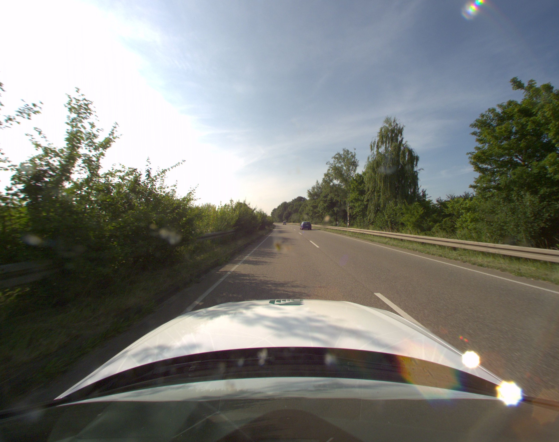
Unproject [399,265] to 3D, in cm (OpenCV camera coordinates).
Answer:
(392, 151, 707)

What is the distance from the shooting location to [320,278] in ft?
18.2

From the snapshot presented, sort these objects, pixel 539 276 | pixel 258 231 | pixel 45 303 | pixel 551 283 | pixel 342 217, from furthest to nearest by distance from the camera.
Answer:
pixel 342 217, pixel 258 231, pixel 539 276, pixel 551 283, pixel 45 303

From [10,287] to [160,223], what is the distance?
8.50 ft

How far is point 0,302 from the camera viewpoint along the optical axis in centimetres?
303

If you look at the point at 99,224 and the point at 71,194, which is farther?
the point at 71,194

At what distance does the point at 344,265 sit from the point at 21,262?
720 centimetres

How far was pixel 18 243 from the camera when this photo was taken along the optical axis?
2.96 meters

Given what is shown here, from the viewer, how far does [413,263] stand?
7.24 meters

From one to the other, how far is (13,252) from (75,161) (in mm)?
1804

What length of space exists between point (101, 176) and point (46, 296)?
6.85 ft

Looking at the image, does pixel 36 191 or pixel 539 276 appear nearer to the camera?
pixel 36 191

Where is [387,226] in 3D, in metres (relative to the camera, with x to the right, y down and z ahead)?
(9.80, 0.66, 19.60)

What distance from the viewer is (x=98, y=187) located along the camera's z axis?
4.64 meters

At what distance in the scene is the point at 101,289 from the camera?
12.9 feet

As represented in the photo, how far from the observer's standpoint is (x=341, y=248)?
1128 cm

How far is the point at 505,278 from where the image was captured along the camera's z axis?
5213 mm

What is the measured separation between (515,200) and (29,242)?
47.6ft

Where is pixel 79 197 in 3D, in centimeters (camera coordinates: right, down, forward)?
(-356, -38, 364)

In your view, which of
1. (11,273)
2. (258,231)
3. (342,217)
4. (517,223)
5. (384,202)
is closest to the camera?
(11,273)

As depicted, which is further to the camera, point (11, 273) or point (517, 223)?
point (517, 223)

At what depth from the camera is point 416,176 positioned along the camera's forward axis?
19.8 m

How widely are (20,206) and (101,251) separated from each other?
56970mm
